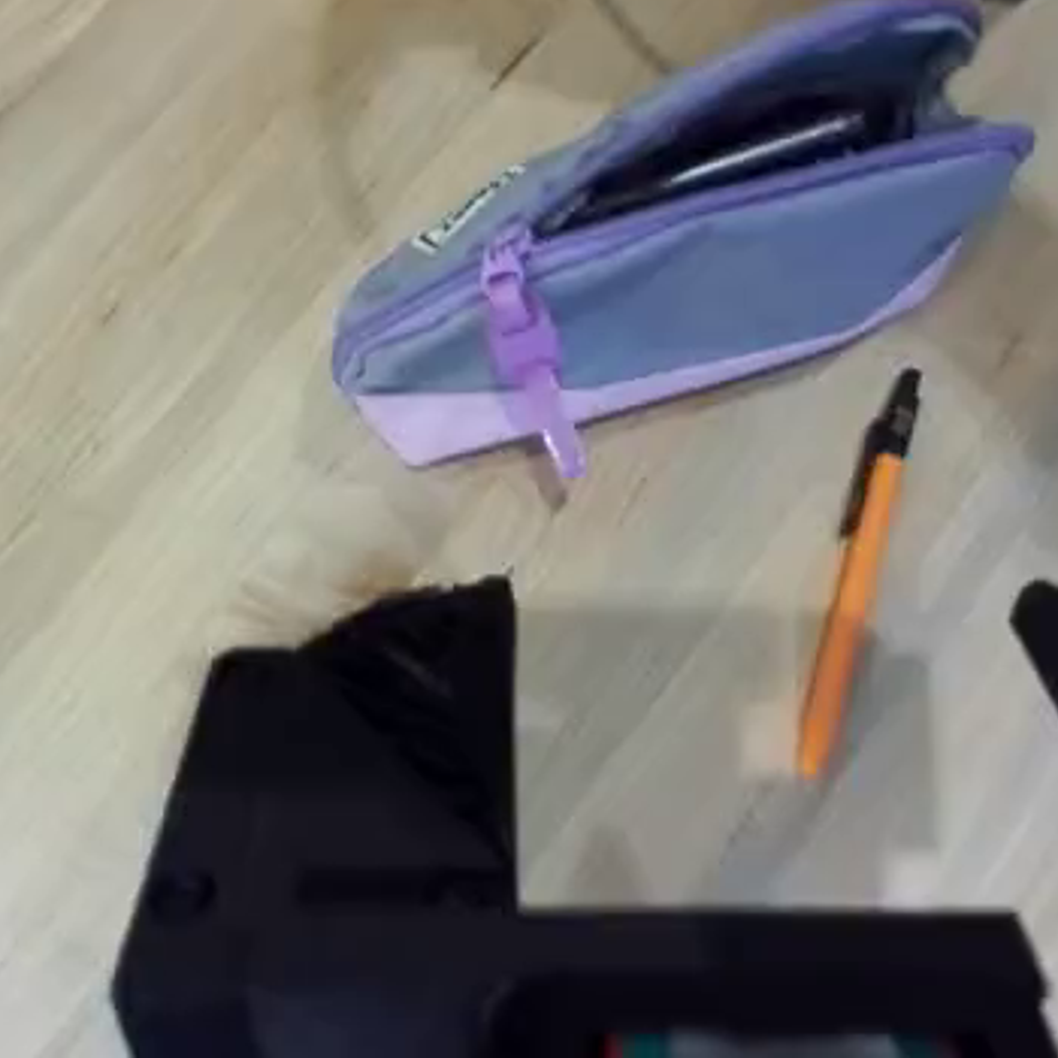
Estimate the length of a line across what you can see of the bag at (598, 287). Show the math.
True size ≈ 22.0 cm
Edge pixels: (357, 406), (957, 112)
Size in the image = √((957 − 357)² + (406 − 112)²) = 668 px
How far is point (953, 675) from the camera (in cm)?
37.8
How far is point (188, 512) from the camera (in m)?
0.39
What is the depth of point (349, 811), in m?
0.12
